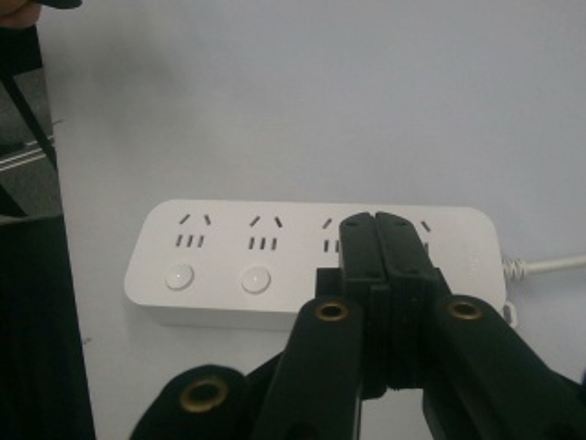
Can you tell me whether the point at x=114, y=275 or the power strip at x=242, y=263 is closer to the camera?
The power strip at x=242, y=263 sits closer.
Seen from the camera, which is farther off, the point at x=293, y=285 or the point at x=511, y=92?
My answer is the point at x=511, y=92.
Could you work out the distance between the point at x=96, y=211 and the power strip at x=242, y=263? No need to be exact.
Roughly 13 centimeters.
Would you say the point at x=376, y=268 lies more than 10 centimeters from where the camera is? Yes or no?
No
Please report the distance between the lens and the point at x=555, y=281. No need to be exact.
22 centimeters, roughly.
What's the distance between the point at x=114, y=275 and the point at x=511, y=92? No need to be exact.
The distance is about 33 centimeters.
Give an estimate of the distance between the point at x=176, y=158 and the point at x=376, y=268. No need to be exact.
approx 26 centimeters
